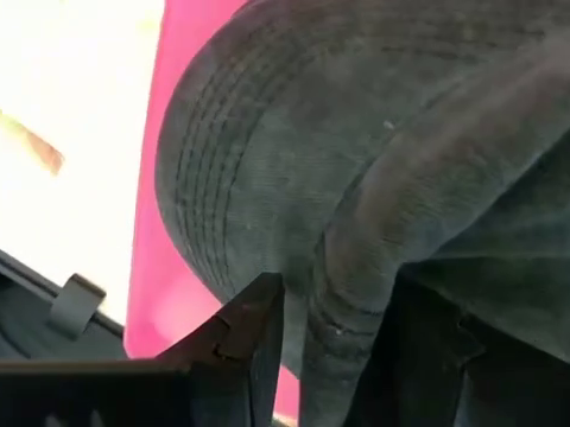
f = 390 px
**Less than 20 cm from the camera: is that where the dark grey hat near <406, 178> is? Reply YES or NO.**
YES

**Less than 40 cm from the camera: is that where pixel <56, 174> is? Reply YES or NO.**
YES

**Less than 40 cm from the camera: is that where pixel <69, 36> is? Reply YES or NO.**
YES

**Less than 30 cm from the camera: is that where pixel <278, 196> is? Reply YES or NO.**
YES

**Less than 5 cm from the camera: is that where pixel <271, 332> is? Reply YES or NO.**
NO

**Less than 40 cm from the camera: is that where pixel <71, 36> is? Reply YES or NO.**
YES

